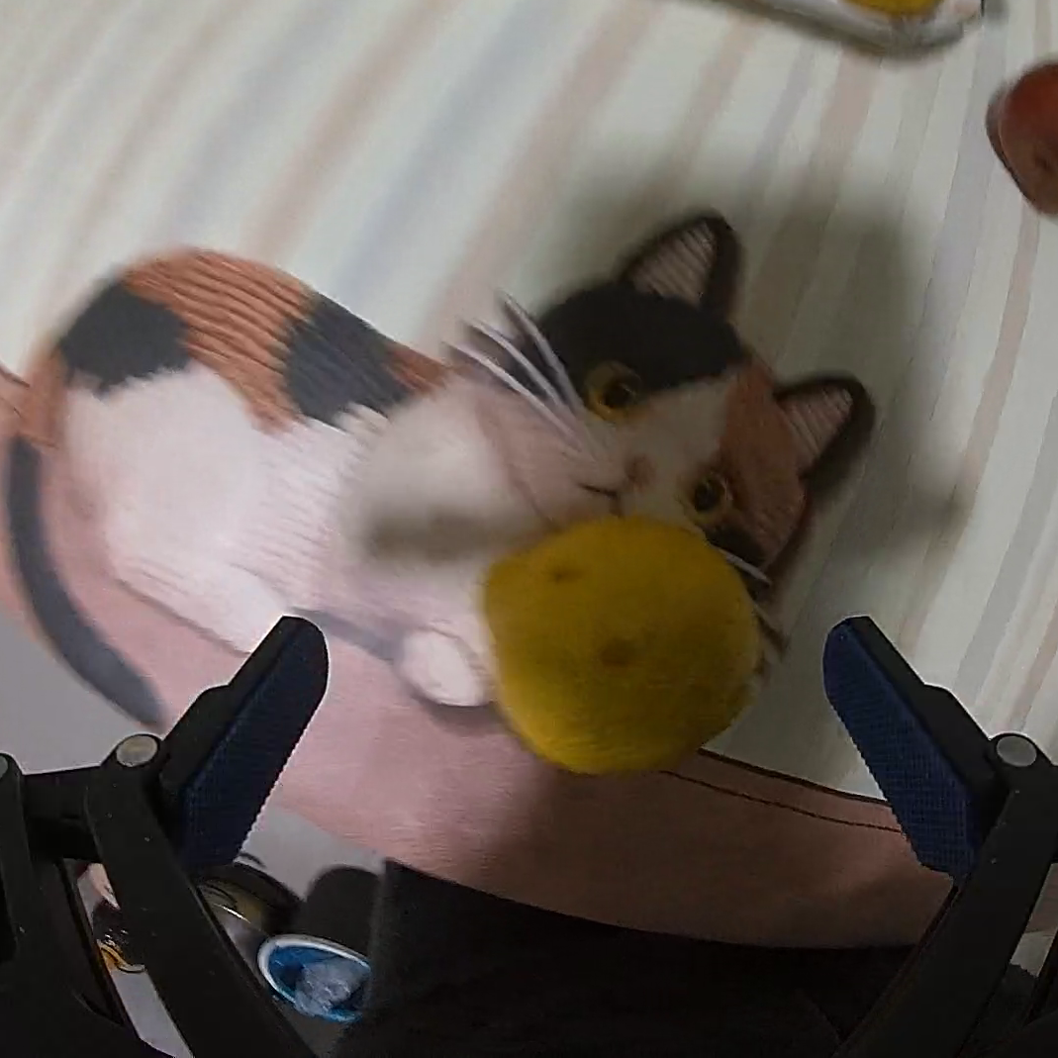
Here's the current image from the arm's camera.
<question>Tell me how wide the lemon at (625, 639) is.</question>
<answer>Just about 5.6 cm.</answer>
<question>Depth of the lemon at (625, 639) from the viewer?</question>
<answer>I'd estimate 11.2 cm.</answer>
